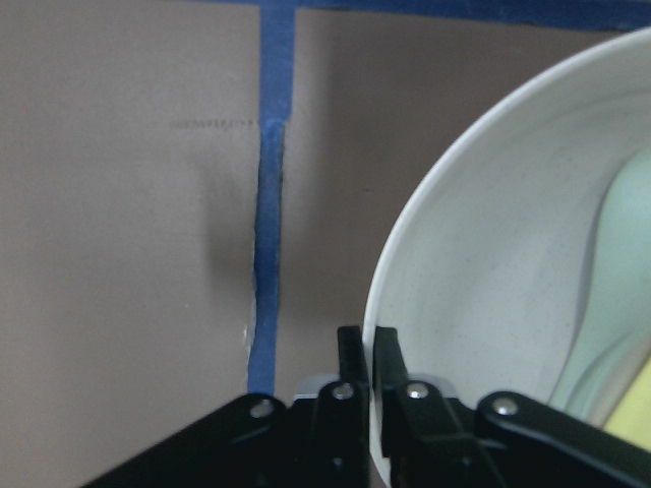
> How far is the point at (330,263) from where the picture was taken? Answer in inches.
About 6.5 in
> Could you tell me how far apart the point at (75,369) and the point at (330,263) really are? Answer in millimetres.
About 101 mm
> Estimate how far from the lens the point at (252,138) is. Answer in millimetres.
About 148 mm
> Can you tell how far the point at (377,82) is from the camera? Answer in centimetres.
About 14.5 cm
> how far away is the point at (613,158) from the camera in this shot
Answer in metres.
About 0.154 m
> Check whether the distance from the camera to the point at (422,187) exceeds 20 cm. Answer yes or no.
No
